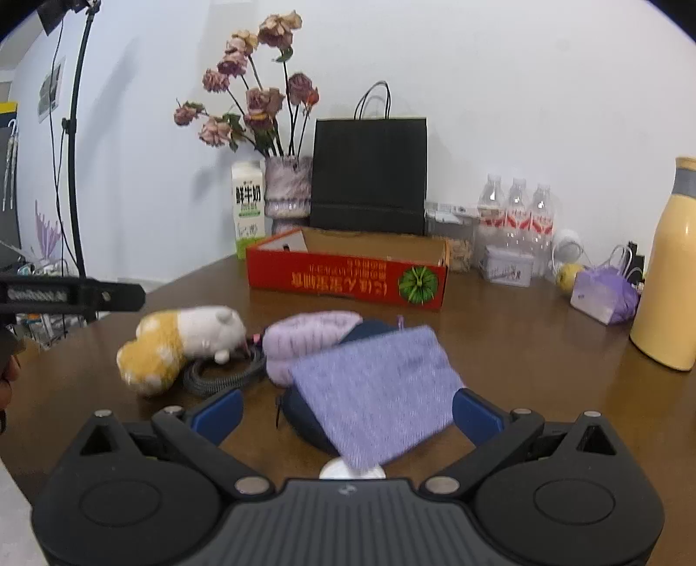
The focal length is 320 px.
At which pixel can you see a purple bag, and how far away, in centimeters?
(607, 293), 42.3 centimeters

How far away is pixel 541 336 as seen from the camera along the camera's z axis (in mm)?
392

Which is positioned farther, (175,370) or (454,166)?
(454,166)

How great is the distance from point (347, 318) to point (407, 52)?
0.701m

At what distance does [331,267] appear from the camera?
1.575 ft

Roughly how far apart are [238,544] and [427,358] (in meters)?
0.256

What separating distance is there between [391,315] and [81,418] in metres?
0.397

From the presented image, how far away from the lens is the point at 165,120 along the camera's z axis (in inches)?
32.23

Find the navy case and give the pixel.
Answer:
(305, 413)

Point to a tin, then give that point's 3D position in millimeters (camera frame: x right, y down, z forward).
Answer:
(509, 263), at (322, -102, 590)

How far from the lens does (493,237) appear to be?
2.157 feet

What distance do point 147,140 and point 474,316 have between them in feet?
3.829

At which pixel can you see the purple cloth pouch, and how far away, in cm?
(378, 387), 23.5 cm

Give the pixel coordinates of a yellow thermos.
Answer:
[671, 270]

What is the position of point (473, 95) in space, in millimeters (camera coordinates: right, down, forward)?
(289, -509, 585)

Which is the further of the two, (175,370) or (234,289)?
(234,289)

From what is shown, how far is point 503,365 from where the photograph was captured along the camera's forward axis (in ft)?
1.081

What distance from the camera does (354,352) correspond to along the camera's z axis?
247 mm

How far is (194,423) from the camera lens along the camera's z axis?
0.086 meters

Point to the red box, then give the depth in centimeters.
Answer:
(348, 278), 47.9 centimeters

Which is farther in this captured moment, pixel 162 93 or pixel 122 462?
pixel 162 93

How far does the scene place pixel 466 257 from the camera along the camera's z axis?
646 mm

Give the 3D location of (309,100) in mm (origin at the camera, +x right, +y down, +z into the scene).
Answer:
(-74, -395, 503)
